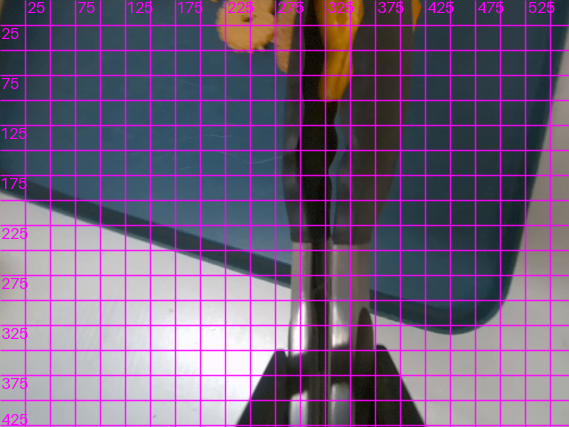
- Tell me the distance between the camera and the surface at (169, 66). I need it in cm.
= 21.8
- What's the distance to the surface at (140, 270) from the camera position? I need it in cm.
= 22.5
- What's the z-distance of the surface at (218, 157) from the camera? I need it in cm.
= 20.8
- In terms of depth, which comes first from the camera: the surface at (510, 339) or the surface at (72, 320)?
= surface at (510, 339)
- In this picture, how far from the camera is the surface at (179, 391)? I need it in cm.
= 21.7
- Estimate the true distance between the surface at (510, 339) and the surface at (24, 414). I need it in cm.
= 33.4
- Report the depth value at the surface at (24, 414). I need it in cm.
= 24.5
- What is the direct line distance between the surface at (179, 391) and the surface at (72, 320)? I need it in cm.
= 9.2
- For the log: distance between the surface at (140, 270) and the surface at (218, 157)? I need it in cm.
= 9.3
